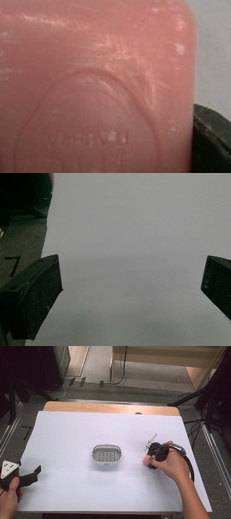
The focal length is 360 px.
I'd like the distance from the camera to the pink soap bar located at <78, 152>.
[a] 63.1cm
[b] 15.7cm
[c] 31.4cm
[d] 7.8cm
Answer: d
Is the surface at <4, 20> out past 20cm from the camera?
[a] Yes
[b] No
Answer: b
How far is the surface at <101, 137> located from the surface at <108, 22>?
[a] 2.5cm
[b] 11.7cm
[c] 25.5cm
[d] 5.4cm
Answer: a
Please give distance of the surface at <154, 22> from the pink soap bar located at <78, 152>.
[a] 3.3cm
[b] 1.7cm
Answer: a
Which is at less depth: the surface at <154, 22> or the surface at <212, 91>?
[a] the surface at <154, 22>
[b] the surface at <212, 91>
Answer: a
Say the depth of the surface at <98, 117>.
[a] 7.8cm
[b] 5.5cm
Answer: a
What depth would a depth sensor at the camera report for the surface at <101, 137>?
[a] 7.9cm
[b] 13.3cm
Answer: a
What distance is the surface at <10, 154> from the camera at?
[a] 7.6cm
[b] 15.7cm
Answer: a
